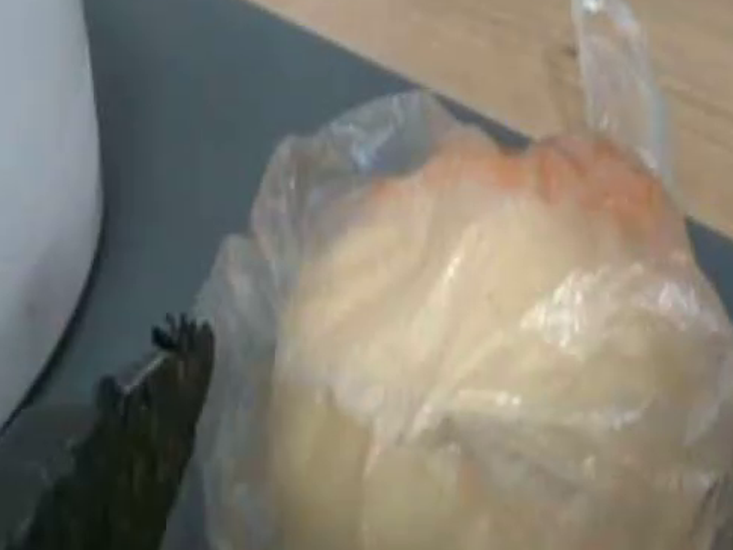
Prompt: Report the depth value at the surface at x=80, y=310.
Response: That's 17.8 cm.

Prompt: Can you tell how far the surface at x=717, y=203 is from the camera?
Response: Approximately 18.2 cm.

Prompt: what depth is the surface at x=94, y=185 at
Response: Looks like 18.7 cm.

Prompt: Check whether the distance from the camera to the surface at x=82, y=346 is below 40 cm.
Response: Yep

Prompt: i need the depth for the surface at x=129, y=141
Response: Maybe 21.7 cm.

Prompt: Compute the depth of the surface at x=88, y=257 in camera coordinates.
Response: Roughly 18.3 cm from the viewpoint.

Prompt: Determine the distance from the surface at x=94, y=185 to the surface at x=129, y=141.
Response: Around 3.3 cm, point to point.

